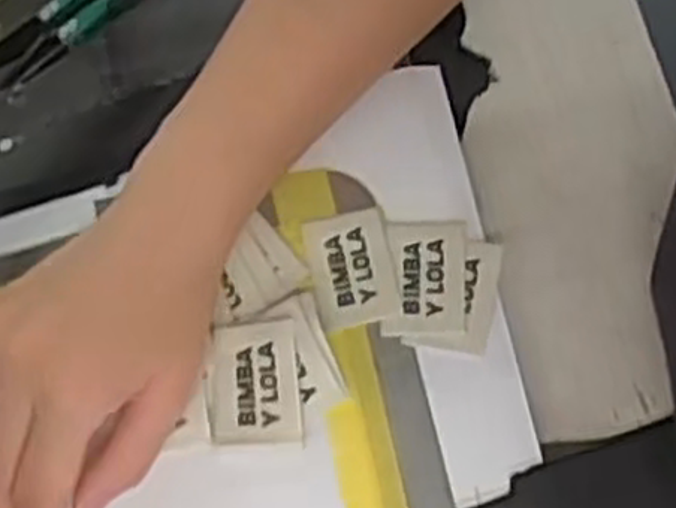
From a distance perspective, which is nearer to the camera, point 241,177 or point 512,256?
point 241,177

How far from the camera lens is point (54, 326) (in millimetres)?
393

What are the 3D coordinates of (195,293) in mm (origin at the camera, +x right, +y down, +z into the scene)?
(-53, 15, 409)

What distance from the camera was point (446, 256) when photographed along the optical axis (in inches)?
17.46

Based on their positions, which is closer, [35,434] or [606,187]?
[35,434]

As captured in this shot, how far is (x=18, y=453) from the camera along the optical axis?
1.264ft

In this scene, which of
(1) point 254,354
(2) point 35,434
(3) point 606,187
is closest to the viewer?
(2) point 35,434

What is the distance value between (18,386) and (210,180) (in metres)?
0.103

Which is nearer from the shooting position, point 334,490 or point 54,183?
point 334,490

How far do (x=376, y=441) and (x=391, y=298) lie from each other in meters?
0.058

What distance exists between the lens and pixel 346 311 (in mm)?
436

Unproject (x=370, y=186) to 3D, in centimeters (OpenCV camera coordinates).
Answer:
(1.4, -2.9, 45.8)

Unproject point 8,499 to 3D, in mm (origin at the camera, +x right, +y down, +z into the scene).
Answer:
(-117, 88, 392)

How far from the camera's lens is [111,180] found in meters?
0.464

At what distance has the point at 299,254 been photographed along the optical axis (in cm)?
44.9

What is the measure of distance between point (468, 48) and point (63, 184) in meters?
0.192

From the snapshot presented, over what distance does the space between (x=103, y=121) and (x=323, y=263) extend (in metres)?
0.114

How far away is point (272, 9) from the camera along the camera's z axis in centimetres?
41.6

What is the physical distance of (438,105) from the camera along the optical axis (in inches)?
18.75

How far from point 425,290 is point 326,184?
6.4 cm

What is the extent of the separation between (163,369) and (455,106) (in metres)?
0.188

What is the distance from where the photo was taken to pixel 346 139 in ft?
1.524

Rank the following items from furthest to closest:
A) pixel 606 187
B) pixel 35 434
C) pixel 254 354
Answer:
pixel 606 187
pixel 254 354
pixel 35 434
